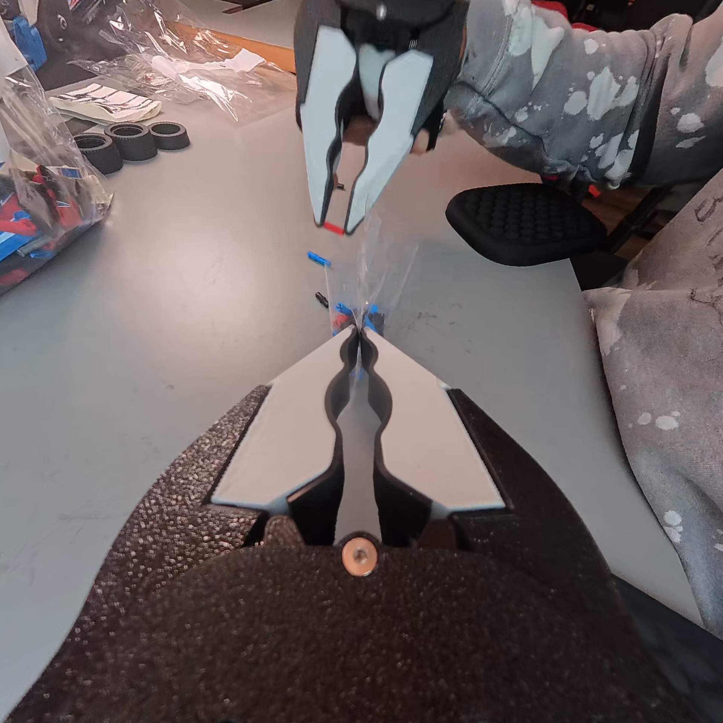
Prompt: Estimate the camera's range to the point at (560, 16).
Response: about 24.6 cm

Prompt: is the point at (11, 687) more distant from the lens than the point at (478, 282)
Response: no

Prompt: Find the depth of the point at (177, 355).
Response: about 20.8 cm

Prompt: distance camera the point at (302, 554)
Response: about 5.2 cm

Prompt: I'd like to know how much farther the point at (627, 196) is than the point at (523, 523) from where the camera is.
Response: about 206.8 cm

Prompt: What distance is there between the point at (627, 196) and the point at (478, 282)?
Response: about 276.1 cm

Prompt: Can you measure the point at (302, 554) to the point at (177, 355)?
Response: about 19.8 cm

Prompt: What distance is there between the point at (560, 16) and the point at (523, 523)?
Response: about 38.6 cm

